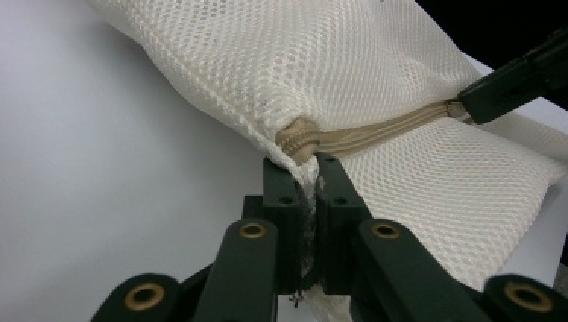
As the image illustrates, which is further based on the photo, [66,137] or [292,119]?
[66,137]

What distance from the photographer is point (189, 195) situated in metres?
0.16

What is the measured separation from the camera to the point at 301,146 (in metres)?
0.11

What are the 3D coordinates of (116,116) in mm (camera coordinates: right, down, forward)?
(-93, -25, 179)

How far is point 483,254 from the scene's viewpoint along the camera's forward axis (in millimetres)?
128

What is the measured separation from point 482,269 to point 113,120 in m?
0.18

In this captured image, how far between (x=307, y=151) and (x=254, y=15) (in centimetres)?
7.7

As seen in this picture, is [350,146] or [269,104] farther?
[350,146]

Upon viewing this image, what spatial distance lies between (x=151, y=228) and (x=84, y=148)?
5.6 centimetres

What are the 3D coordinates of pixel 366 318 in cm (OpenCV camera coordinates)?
(1.7, 3.2, 6.9)

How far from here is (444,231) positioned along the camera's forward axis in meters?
0.14

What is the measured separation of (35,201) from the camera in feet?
0.43

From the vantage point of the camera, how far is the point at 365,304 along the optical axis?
70 millimetres

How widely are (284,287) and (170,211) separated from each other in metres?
0.09

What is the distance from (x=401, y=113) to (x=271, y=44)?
100 millimetres

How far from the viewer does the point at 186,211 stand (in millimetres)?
155

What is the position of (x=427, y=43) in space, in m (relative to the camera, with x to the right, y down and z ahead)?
(0.104, -0.086, 0.242)

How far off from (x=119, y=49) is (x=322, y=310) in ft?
0.72

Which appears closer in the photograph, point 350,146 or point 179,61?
point 179,61

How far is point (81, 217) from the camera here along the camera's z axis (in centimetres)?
13.5

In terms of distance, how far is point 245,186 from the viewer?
0.18 meters
